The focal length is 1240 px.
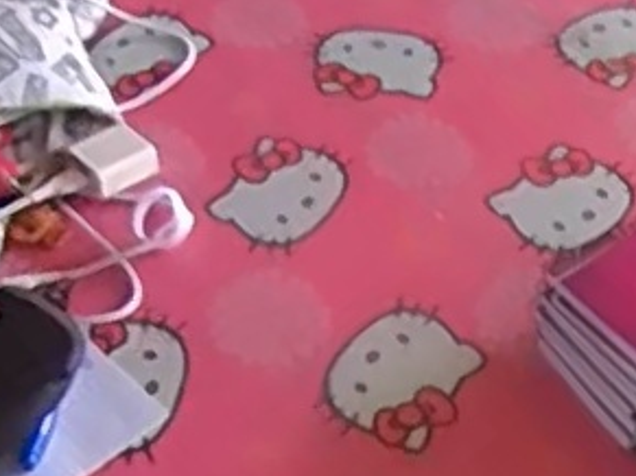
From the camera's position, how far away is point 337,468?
60.0 cm

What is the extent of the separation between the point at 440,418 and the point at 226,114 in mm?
266

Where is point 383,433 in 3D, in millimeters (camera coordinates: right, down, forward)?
(33, 98, 614)

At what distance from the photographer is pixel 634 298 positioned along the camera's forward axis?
59.8 centimetres

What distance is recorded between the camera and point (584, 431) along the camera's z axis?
598 millimetres

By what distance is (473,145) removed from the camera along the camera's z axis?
756 mm

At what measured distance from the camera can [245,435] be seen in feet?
2.012

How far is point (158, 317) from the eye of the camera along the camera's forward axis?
0.673 meters

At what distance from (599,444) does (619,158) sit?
210mm

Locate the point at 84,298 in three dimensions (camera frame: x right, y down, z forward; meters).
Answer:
(-0.125, 0.033, 0.682)

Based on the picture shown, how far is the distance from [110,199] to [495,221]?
0.725 feet

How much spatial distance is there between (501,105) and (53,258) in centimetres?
28.7

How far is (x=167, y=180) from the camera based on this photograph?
73.4cm

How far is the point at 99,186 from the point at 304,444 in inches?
8.31

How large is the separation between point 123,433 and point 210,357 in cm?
6.3

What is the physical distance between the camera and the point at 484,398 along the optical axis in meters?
0.625

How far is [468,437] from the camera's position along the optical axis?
0.609m

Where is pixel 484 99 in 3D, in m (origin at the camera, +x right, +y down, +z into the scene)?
(0.105, -0.088, 0.782)
